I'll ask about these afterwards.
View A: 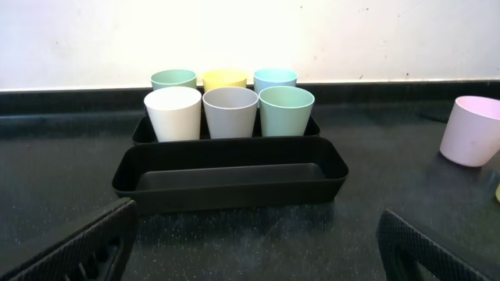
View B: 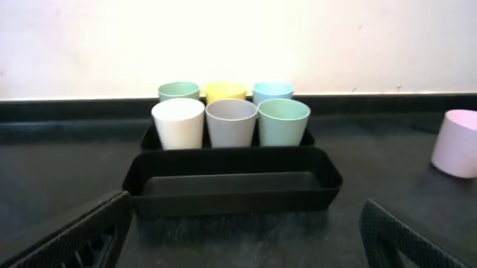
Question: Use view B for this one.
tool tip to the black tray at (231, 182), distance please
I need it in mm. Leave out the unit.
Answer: 247

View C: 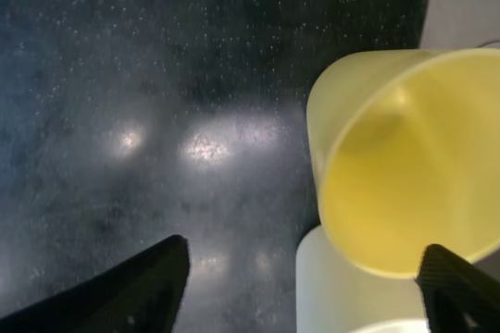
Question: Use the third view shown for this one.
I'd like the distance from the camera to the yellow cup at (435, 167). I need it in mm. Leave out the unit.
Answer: 132

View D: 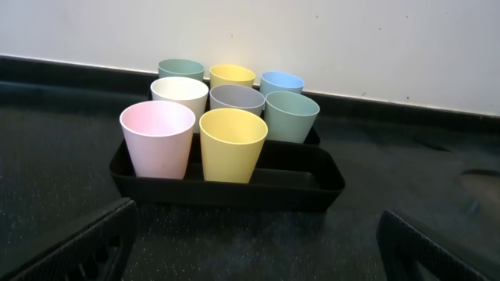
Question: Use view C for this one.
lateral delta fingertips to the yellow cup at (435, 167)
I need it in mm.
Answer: 61 right

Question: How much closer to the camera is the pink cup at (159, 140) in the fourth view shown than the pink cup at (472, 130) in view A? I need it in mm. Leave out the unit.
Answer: 94

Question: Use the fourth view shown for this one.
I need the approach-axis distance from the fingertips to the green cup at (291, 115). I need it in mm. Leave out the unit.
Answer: 237

